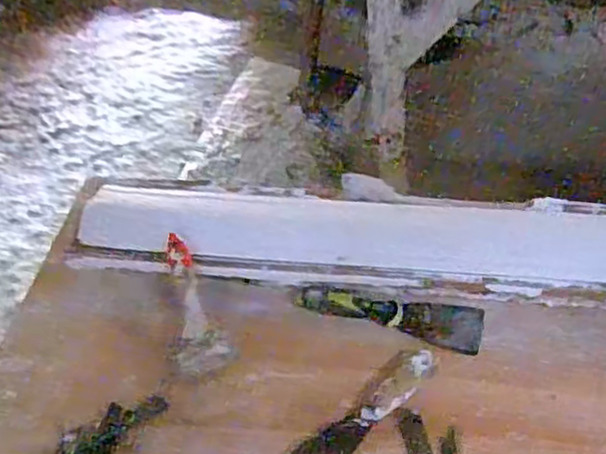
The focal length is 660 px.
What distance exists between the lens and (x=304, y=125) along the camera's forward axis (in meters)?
2.152

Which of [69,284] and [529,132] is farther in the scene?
[529,132]

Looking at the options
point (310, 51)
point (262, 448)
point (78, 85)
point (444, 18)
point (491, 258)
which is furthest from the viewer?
point (78, 85)

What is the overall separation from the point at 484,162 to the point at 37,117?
59.05 inches

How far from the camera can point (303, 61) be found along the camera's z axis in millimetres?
2185

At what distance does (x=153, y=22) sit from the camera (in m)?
2.646

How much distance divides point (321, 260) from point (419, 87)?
98.7 centimetres

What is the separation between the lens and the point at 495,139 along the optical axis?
154.6 cm

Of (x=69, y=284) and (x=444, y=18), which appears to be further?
(x=444, y=18)

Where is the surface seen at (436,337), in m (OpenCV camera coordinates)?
(0.139, 0.114, 0.665)

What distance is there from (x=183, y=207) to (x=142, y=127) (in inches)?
63.56

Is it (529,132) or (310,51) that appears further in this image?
(310,51)

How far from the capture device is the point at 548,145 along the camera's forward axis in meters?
1.471

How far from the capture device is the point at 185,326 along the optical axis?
0.674m

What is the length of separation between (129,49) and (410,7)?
140.9 centimetres

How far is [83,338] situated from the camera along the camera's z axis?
2.333 ft

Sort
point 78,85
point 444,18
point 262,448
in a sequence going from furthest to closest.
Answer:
1. point 78,85
2. point 444,18
3. point 262,448

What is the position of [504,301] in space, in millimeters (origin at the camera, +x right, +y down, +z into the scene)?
(214, 79, 678)

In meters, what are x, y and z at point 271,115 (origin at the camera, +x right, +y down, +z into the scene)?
(-0.090, -0.343, 2.193)

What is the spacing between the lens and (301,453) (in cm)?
59.8

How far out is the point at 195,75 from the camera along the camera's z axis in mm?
2446

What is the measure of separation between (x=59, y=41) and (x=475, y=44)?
1662 millimetres

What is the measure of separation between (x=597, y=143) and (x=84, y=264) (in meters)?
1.099
